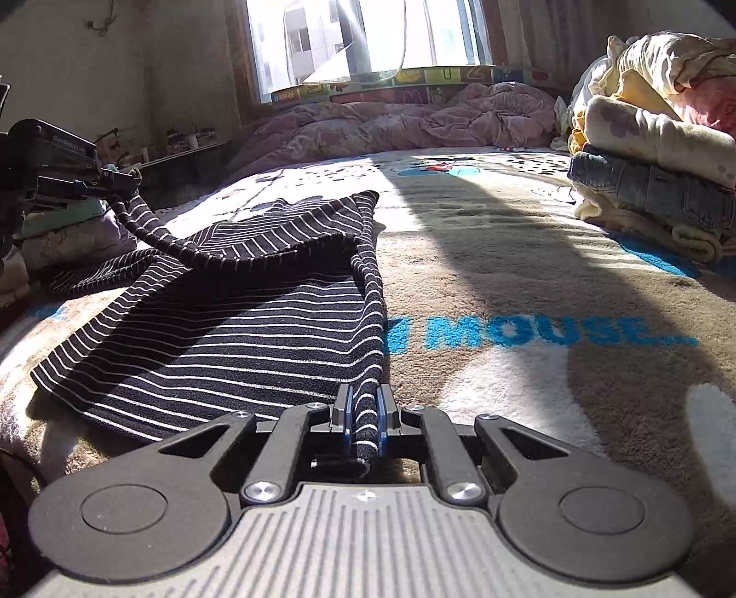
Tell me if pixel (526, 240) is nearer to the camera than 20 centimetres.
no

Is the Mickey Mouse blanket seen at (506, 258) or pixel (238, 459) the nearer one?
Pixel (238, 459), I think.

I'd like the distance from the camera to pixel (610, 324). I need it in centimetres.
Close to 18.5 centimetres.

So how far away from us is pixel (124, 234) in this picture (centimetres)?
53.5 centimetres or so.

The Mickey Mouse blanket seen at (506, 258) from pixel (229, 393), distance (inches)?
The distance is about 9.9 inches.

